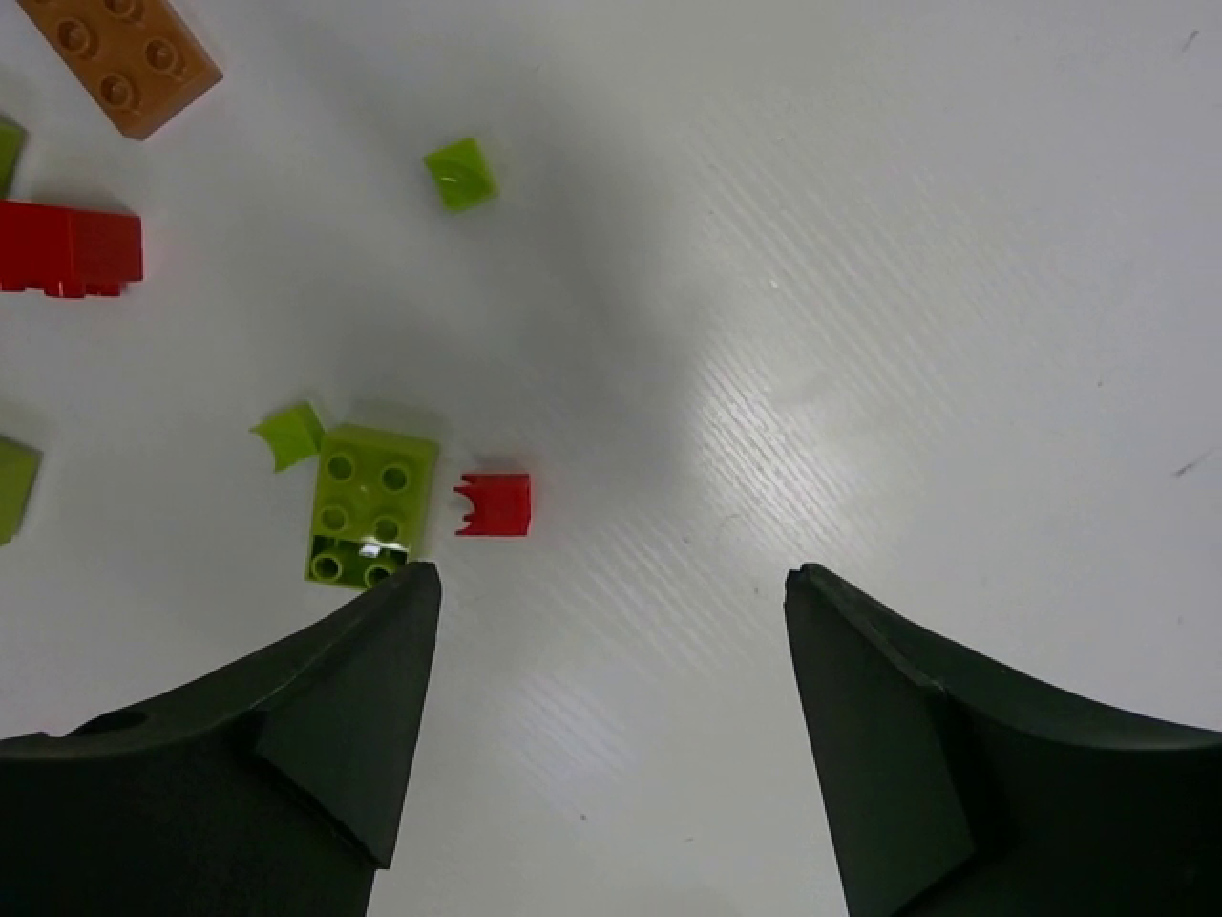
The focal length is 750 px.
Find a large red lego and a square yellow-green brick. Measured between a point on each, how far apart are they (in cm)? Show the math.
Large red lego: pixel (65, 253), depth ≈ 19.4 cm
Square yellow-green brick: pixel (461, 170), depth ≈ 21.3 cm
Offset in the image plane ≈ 10.4 cm
Depth offset = 21.3 - 19.4 = 1.9 cm
Total distance = √(offset in the image plane² + depth offset²) = √(10.4² + 1.9²) = 10.6 cm
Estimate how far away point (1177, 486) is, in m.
0.256
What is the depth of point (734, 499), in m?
0.250
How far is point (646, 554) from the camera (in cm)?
25.4
